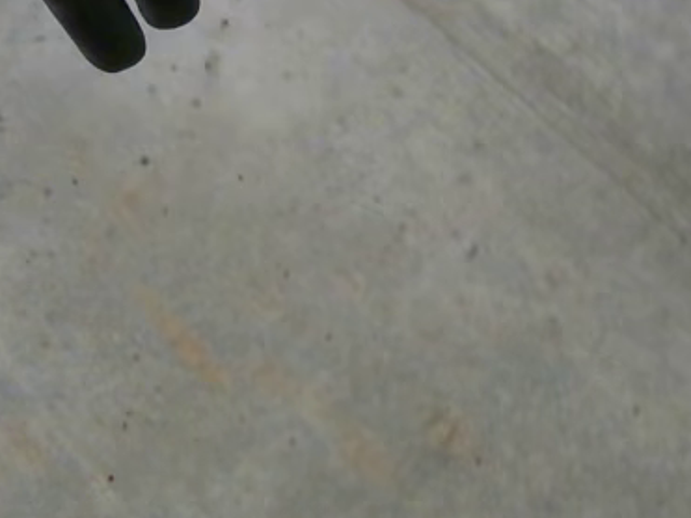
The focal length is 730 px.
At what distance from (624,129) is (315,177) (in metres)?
0.26

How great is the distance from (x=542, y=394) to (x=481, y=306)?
8.1cm

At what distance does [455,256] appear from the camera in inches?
22.88

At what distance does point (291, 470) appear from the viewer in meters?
0.56

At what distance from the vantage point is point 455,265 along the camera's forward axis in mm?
579

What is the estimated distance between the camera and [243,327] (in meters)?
0.59

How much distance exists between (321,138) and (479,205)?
5.70 inches

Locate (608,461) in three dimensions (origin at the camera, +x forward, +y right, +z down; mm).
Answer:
(531, 193, 149)

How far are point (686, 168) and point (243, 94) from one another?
14.83 inches

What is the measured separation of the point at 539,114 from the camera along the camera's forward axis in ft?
1.97

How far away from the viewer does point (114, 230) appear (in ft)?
2.04

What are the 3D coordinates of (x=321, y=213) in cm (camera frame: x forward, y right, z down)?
(60.3, -1.9, -3.8)

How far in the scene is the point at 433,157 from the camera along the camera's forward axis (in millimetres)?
603

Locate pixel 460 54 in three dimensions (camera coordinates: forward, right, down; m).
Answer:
(0.623, 0.100, -0.176)

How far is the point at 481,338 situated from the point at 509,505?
0.12 meters

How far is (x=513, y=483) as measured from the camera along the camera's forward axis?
0.54 m

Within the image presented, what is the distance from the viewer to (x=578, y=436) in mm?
537

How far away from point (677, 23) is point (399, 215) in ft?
0.96
